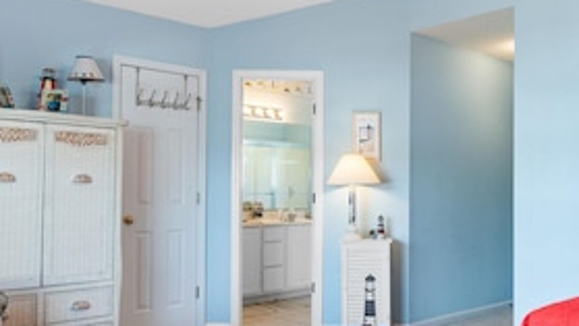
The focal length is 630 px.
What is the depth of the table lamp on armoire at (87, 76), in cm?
410.9
